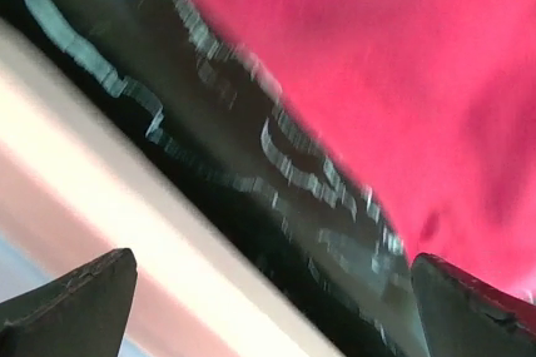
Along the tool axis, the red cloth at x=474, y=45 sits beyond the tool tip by 2.5 centimetres.
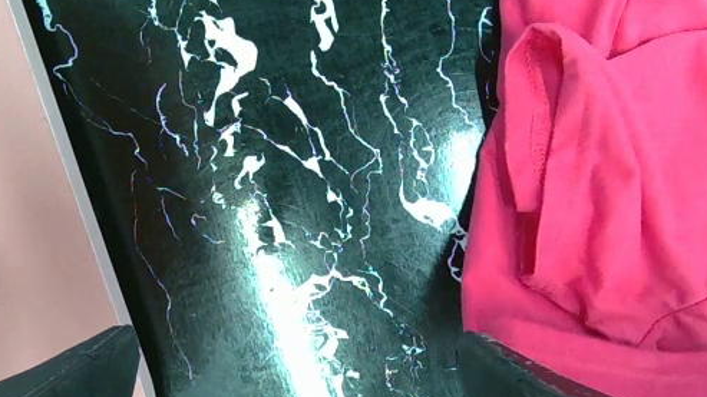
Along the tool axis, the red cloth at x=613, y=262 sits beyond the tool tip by 10.6 centimetres.
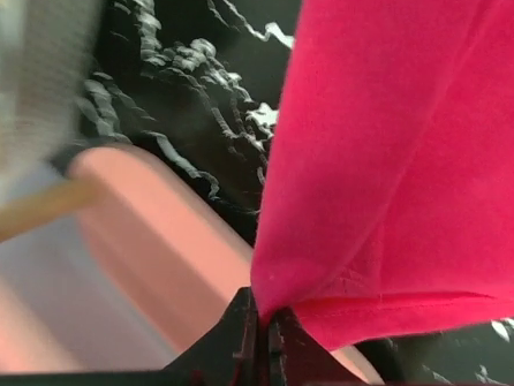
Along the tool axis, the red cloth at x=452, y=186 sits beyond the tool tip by 6.7 centimetres.
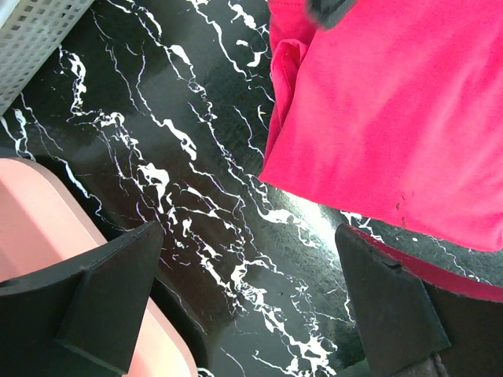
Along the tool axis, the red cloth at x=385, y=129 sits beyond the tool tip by 11.3 centimetres.
